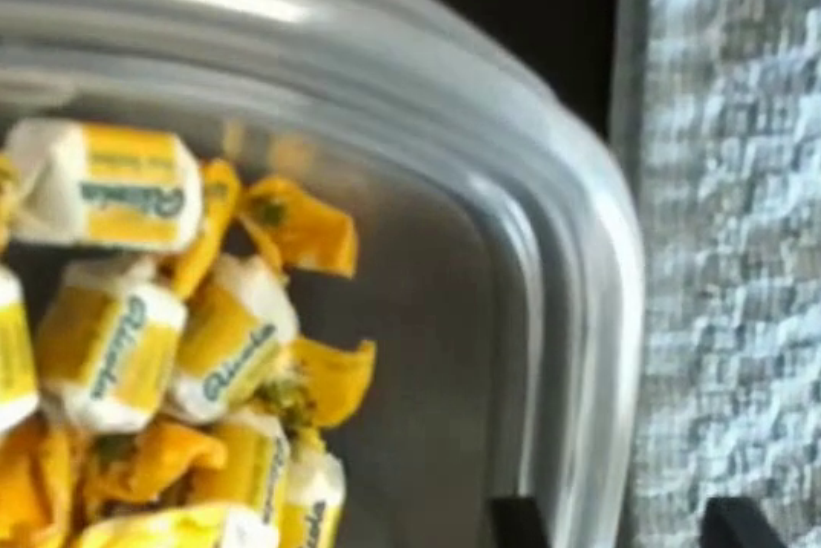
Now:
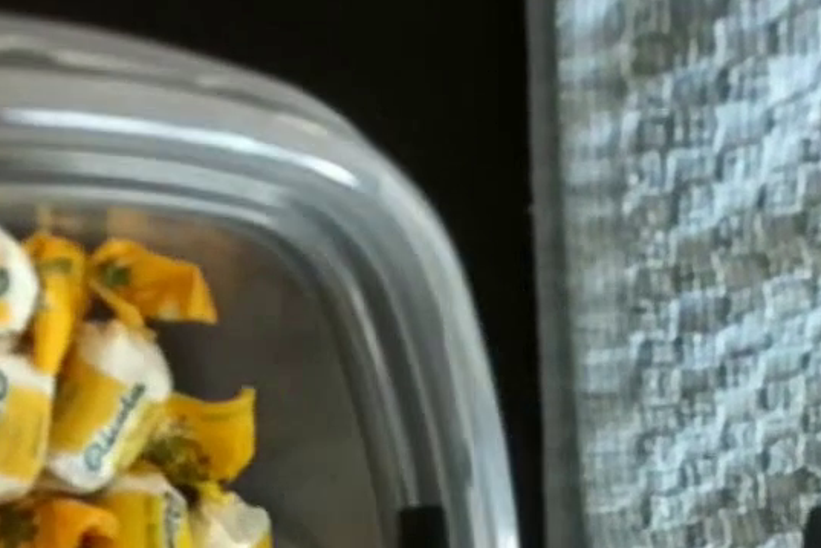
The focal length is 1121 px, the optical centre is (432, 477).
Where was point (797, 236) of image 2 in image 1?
out of view
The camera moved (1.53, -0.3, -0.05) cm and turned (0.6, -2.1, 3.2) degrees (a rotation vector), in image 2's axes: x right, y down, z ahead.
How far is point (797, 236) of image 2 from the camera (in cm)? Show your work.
Same point in image 1: out of view, so can't triangulate
Depth ≈ 17.4 cm
